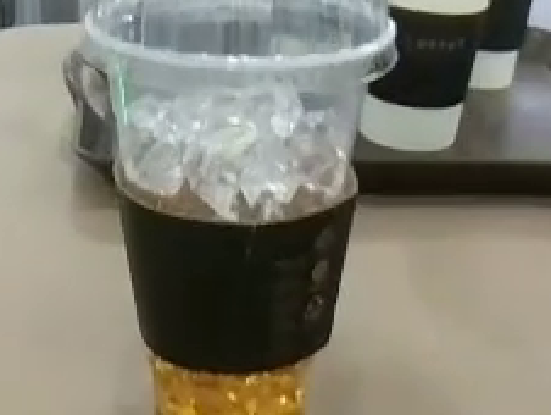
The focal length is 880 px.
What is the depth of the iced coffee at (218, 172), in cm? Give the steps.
Physical size ≈ 7.4 cm
Opposite edges: (112, 149), (355, 203)
Size in pixels = √((355 − 112)² + (203 − 149)²) = 249 px
Distance = focal length × physical size ÷ size in pixels = 880 × 7.4 ÷ 249 = 26.2 cm
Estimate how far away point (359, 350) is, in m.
0.363
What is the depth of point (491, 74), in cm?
61.5
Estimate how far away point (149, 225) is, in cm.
25.8
